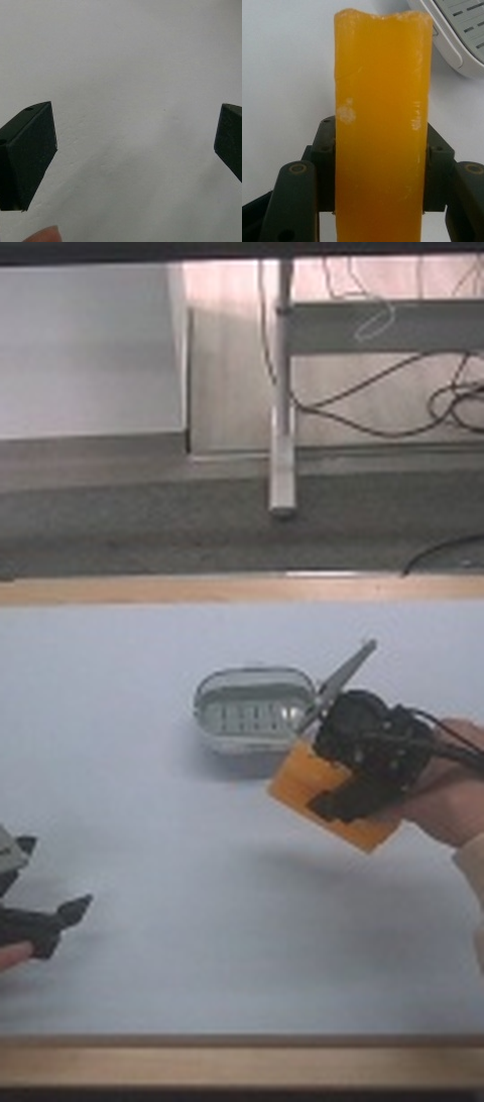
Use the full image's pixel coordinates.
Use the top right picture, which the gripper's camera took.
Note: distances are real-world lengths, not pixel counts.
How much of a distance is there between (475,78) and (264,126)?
187mm

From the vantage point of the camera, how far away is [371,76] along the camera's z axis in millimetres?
69

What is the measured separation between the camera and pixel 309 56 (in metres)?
0.208

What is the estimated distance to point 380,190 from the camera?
73mm

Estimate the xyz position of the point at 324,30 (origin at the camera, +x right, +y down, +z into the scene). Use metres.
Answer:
(-0.038, -0.088, 0.212)

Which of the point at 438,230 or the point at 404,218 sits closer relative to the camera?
the point at 404,218

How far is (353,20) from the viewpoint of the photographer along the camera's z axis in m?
0.066

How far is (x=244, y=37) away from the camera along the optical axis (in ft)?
0.674

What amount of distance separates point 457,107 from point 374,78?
0.166 m

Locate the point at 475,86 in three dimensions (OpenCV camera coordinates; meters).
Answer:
(0.108, -0.034, 0.215)

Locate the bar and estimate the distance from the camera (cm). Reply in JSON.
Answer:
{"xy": [381, 110], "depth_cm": 7.0}

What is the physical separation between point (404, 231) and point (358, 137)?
0.119 ft

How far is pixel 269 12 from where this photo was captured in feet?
0.689

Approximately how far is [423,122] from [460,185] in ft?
0.073

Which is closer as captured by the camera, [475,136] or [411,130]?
[411,130]

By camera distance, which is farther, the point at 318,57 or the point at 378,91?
the point at 318,57

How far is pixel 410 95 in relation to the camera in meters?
0.070

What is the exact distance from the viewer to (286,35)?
20.9cm
